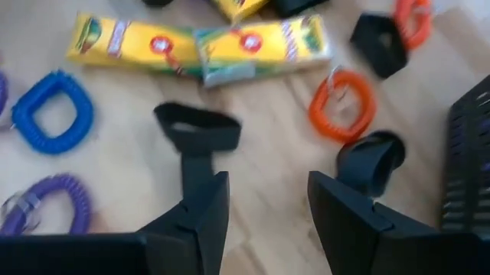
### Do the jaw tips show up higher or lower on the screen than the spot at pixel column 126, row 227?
higher

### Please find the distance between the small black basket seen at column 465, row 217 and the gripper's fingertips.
around 13 cm

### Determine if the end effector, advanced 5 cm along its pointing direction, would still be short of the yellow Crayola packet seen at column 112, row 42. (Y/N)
Y

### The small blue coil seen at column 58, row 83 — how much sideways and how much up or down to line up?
left by 14 cm and up by 3 cm

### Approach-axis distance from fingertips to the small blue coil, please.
around 7 cm

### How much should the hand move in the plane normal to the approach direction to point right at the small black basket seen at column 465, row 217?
right by 12 cm and down by 4 cm

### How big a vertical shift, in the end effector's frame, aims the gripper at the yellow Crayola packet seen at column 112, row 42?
up by 6 cm

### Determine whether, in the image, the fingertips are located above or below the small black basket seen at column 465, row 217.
above

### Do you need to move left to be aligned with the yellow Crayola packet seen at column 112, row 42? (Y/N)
Y

